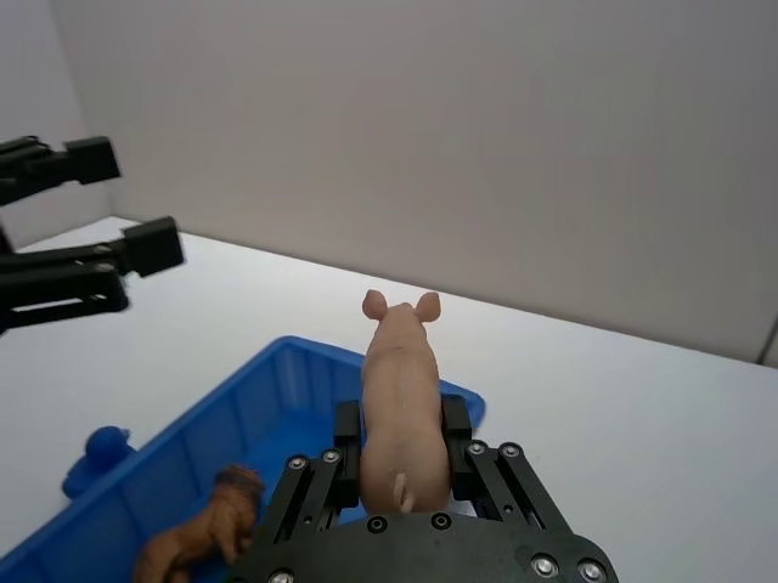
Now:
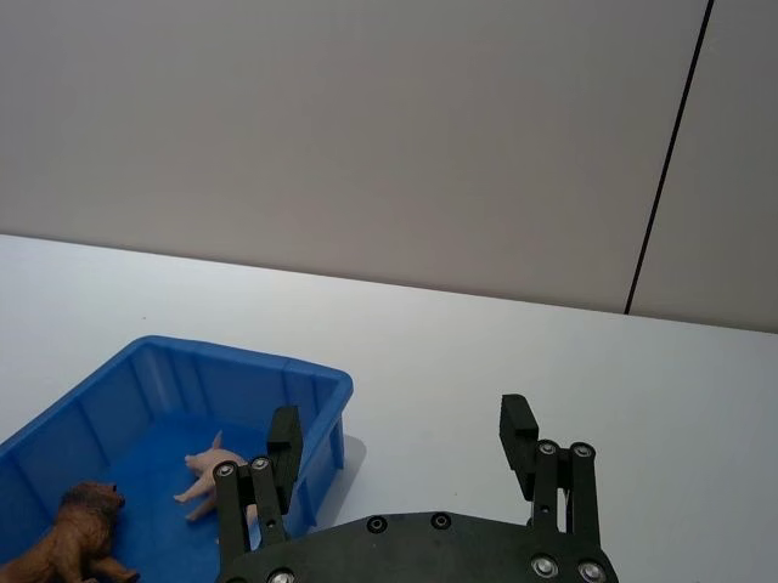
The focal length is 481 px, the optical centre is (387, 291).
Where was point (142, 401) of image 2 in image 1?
[277, 396]
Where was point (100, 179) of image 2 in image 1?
[235, 181]
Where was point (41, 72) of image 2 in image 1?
[200, 84]
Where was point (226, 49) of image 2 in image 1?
[370, 70]
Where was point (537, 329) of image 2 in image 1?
[659, 369]
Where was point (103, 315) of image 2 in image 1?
[232, 308]
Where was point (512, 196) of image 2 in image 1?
[644, 230]
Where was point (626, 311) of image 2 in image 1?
[759, 361]
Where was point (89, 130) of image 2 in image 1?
[232, 137]
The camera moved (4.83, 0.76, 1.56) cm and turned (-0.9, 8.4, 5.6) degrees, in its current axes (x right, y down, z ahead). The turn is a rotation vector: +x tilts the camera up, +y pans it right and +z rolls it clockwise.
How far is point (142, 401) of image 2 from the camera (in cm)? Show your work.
Same point in image 1: (277, 396)
Lens distortion: small
With the camera's turn undone = (277, 396) rotated by (0.9, -8.4, -5.6) degrees = (211, 407)
Parallax in x = 211 - 142 = 69 px
Pixels from centre = 211 - 387 = -176 px
Depth = (focal length · move right - pixels from centre · move ahead) / parallax = (481 · 4.83 - (-176) · 1.56) / 69 = (2323.23 - (-274.56)) / 69 = 2597.79 / 69 = 37.6 cm
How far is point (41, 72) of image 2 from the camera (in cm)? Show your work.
Same point in image 1: (200, 84)
Lens distortion: small
With the camera's turn undone = (200, 84) rotated by (0.9, -8.4, -5.6) degrees = (90, 83)
Parallax in x = 90 - 41 = 49 px
Pixels from centre = 90 - 387 = -297 px
Depth = (focal length · move right - pixels from centre · move ahead) / parallax = (481 · 4.83 - (-297) · 1.56) / 49 = (2323.23 - (-463.32)) / 49 = 2786.55 / 49 = 56.9 cm
